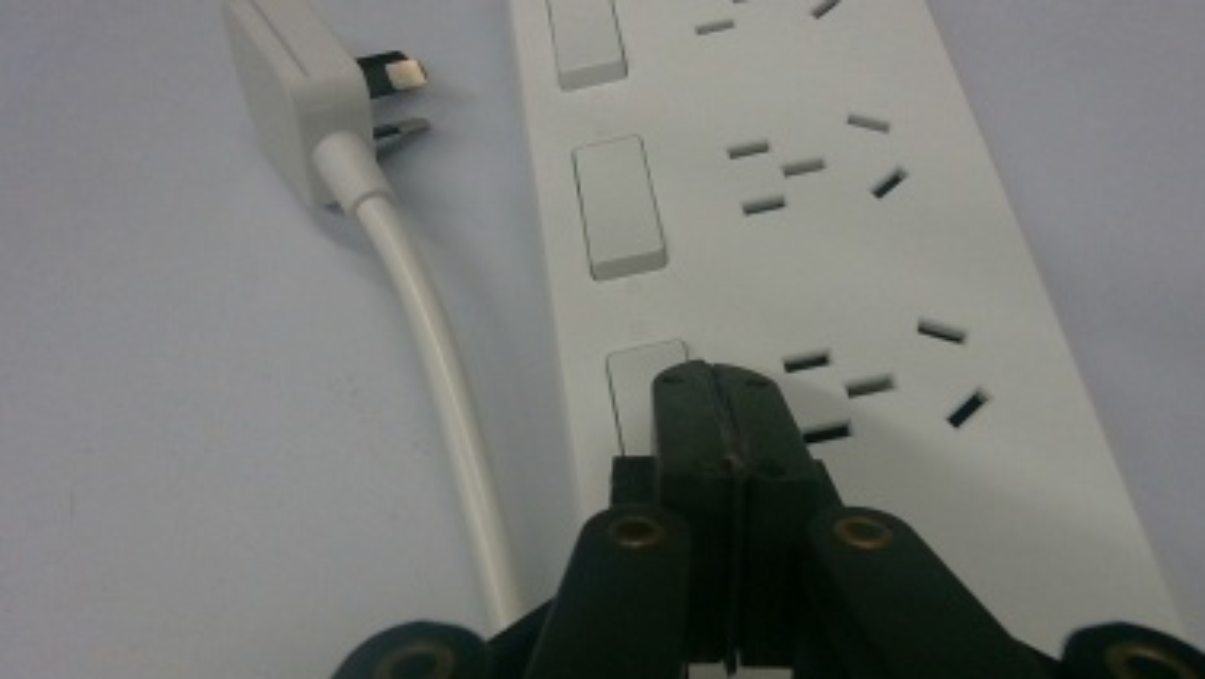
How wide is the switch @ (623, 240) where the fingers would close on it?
Just about 0.013 meters.

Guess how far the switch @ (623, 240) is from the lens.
0.125 meters or so.

